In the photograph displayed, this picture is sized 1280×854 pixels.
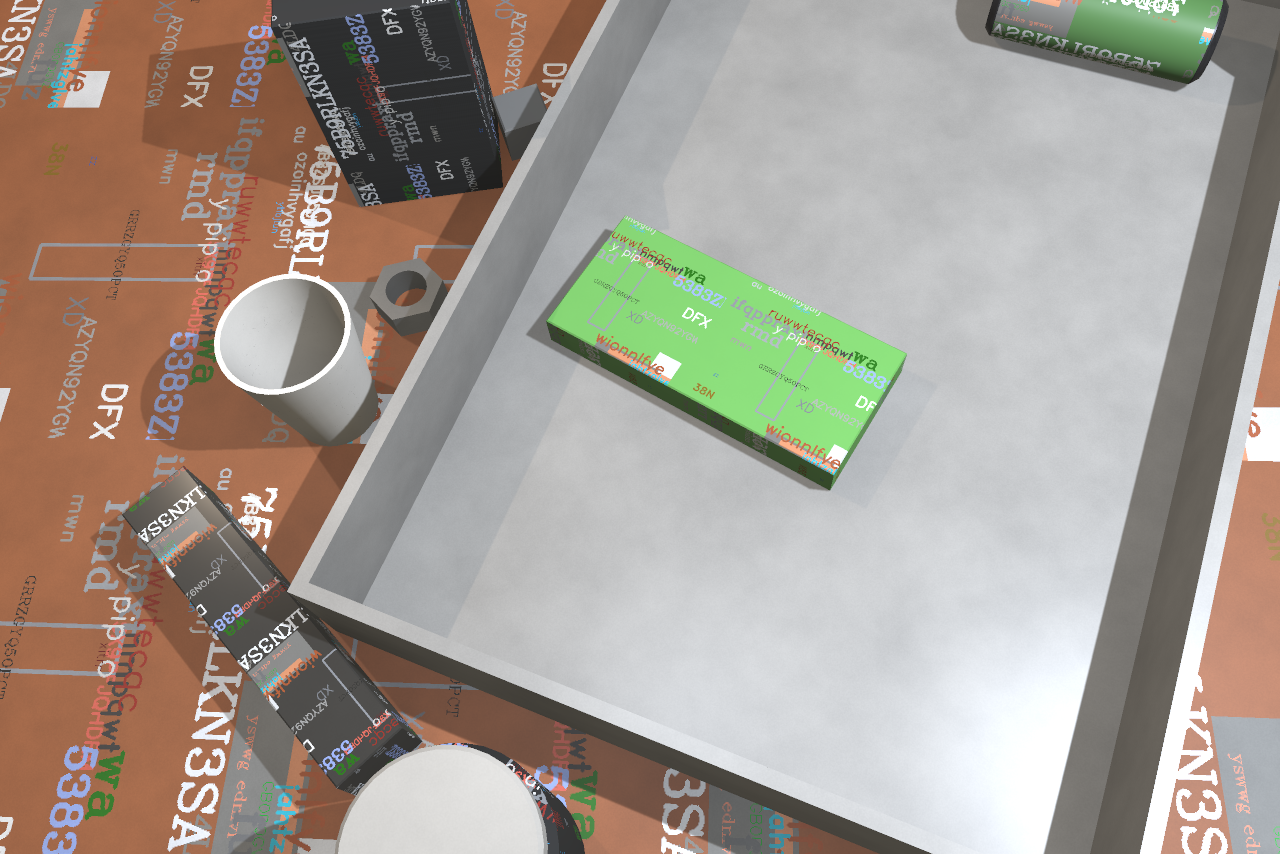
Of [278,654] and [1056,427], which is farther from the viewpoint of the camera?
[1056,427]

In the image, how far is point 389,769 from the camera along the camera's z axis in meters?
0.444

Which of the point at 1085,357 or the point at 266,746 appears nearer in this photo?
the point at 266,746

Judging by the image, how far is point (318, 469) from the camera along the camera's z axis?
64.0 cm

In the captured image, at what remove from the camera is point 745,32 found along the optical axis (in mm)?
751

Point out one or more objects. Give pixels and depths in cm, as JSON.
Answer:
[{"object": "block", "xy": [519, 117], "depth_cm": 69.9}]

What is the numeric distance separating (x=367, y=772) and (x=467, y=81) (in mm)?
372

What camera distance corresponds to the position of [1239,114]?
27.47 inches

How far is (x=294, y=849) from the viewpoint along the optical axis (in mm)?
555

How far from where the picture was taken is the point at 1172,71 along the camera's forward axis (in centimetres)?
68.7

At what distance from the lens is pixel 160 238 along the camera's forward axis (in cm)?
71.6

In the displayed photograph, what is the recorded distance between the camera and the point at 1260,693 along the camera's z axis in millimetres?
556

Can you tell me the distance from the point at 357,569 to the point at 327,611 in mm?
46

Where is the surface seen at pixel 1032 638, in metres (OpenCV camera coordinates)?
(0.201, 0.108, 0.571)

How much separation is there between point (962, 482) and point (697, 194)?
24.2 cm

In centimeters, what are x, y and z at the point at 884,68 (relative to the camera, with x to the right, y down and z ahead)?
(16.0, -23.5, 73.1)

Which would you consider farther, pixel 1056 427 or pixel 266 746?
pixel 1056 427

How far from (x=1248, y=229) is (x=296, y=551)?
1.851ft
